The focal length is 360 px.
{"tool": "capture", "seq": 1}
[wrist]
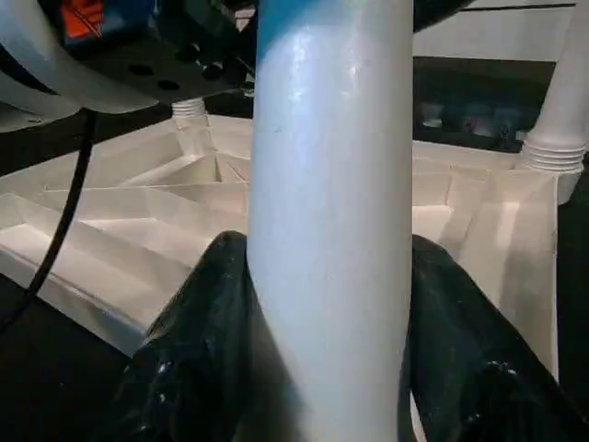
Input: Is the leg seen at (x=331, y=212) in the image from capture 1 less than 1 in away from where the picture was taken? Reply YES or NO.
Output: NO
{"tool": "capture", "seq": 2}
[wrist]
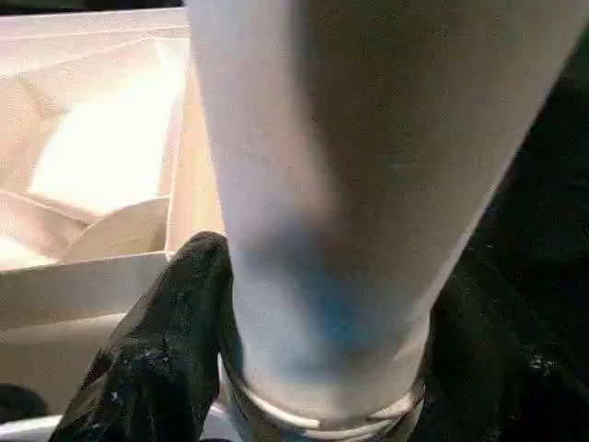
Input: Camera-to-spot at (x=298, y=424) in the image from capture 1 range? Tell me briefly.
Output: About 3 in.
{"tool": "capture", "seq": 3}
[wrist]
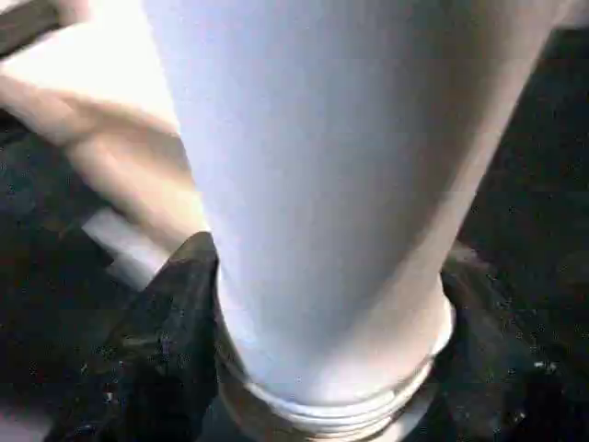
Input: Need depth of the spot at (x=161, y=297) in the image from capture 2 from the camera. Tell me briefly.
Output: It's roughly 3 in from the lens.
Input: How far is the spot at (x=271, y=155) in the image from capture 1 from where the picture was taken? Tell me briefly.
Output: Depth: 3 in.
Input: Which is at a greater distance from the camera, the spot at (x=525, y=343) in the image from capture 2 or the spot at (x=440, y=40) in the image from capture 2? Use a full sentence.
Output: The spot at (x=525, y=343) in the image from capture 2 is deeper.
